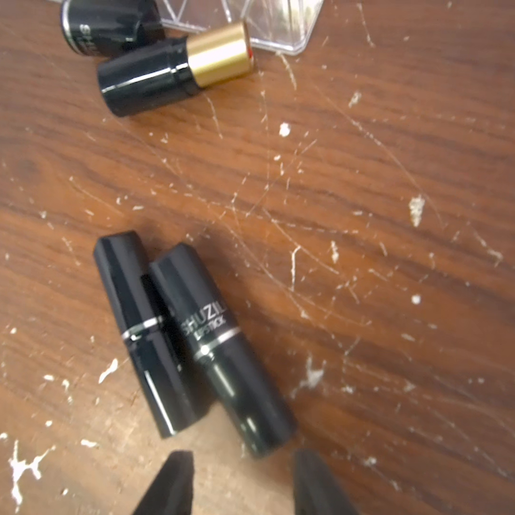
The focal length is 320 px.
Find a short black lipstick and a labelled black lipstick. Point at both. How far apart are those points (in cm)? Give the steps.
Short black lipstick: at (103, 24), depth ~ 14.1 cm
Labelled black lipstick: at (216, 345), depth ~ 11.8 cm
Offset across the image ~ 13.9 cm
Depth offset = 14.1 - 11.8 = 2.3 cm
Distance = sqrt(offset across the image**2 + depth offset**2) = sqrt(13.9**2 + 2.3**2) = 14.1 cm
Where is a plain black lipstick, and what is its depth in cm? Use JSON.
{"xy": [146, 341], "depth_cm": 12.5}
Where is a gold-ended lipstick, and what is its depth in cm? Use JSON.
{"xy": [172, 69], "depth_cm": 13.2}
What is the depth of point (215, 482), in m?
0.13
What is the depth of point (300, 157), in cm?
13.4
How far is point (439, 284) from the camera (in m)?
0.12
